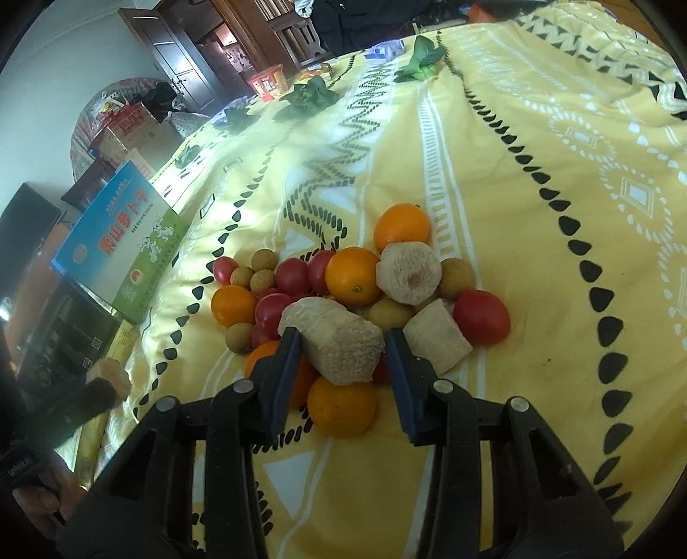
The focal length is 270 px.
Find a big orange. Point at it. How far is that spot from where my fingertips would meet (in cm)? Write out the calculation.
Where the fingertips would meet: at (340, 346), depth ≈ 12.9 cm
Big orange: at (404, 222), depth ≈ 15.9 cm
Ahead = object depth − fingertip depth = 15.9 − 12.9 = 3.0 cm
Right of the fingertips ≈ 4.0 cm
Down from the fingertips ≈ -6.8 cm
Total distance = √(ahead² + right² + down²) = √(3.0² + 4.0² + (-6.8)²) = 8.4 cm
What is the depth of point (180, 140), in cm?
153.1
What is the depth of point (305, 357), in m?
0.133
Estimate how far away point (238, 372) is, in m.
0.173
